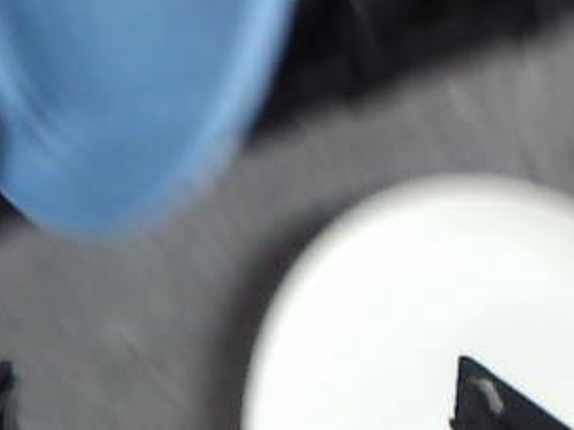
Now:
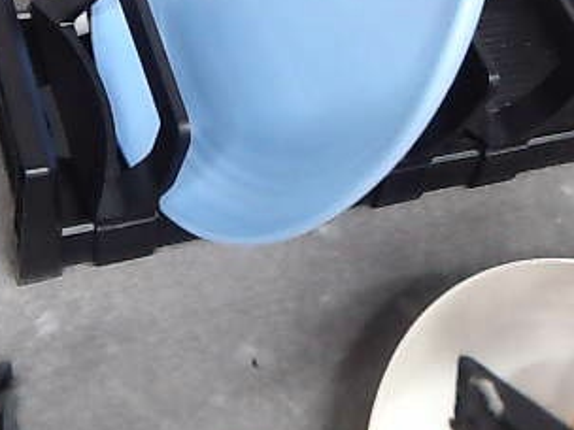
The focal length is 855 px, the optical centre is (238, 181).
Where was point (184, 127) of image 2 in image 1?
out of view
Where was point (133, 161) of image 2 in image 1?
out of view
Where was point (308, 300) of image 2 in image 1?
[181, 262]
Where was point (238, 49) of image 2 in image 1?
out of view
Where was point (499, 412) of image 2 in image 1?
on the gripper
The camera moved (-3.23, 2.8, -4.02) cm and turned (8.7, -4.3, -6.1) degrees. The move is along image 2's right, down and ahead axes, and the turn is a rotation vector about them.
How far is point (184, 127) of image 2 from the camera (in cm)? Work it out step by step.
Match in image 1: out of view, so can't triangulate
Depth by eye ≈ 28.9 cm
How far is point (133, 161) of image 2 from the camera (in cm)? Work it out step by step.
Match in image 1: out of view, so can't triangulate
Depth by eye ≈ 33.6 cm
